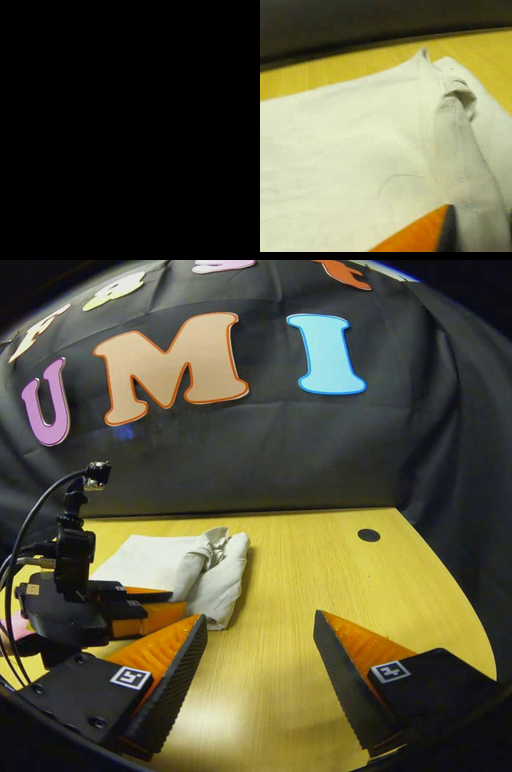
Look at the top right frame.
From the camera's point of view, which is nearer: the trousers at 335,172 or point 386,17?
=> trousers at 335,172
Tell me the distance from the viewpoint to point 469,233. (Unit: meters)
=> 0.123
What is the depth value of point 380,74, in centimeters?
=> 28.7
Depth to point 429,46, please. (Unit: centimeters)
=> 37.0
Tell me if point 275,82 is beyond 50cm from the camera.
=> No
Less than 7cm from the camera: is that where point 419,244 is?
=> No
